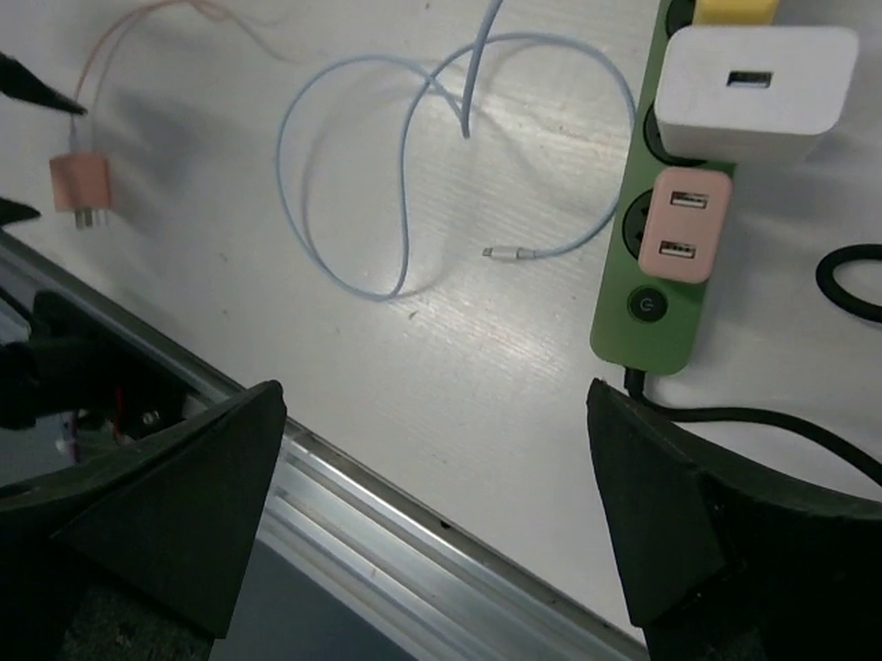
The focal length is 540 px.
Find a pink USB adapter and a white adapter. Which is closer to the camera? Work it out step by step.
Pink USB adapter: pixel (684, 225), depth ≈ 19.3 cm
White adapter: pixel (751, 83), depth ≈ 17.1 cm
Compare the depths: 17.1 < 19.3
Closer to the camera: white adapter
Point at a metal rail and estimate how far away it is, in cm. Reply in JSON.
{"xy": [412, 530], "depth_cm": 34.8}
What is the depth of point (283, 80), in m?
0.36
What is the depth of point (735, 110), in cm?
17.1
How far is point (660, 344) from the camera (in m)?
0.25
